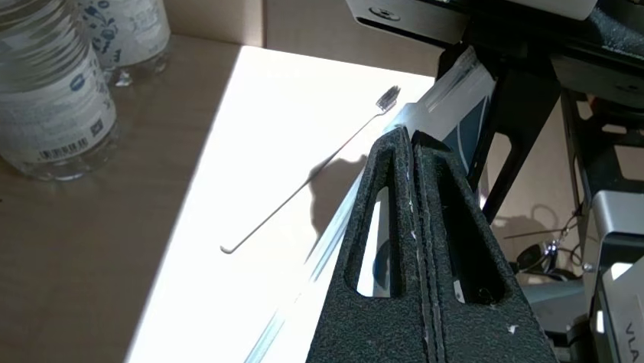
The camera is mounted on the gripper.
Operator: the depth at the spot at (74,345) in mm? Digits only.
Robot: 269
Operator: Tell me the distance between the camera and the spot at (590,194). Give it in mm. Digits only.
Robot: 527
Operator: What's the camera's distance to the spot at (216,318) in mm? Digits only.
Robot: 282
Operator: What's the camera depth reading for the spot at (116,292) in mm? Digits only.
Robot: 287
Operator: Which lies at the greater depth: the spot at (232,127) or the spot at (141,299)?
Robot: spot at (232,127)
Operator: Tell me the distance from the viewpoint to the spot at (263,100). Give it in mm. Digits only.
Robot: 381
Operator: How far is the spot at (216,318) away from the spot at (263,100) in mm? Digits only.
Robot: 169
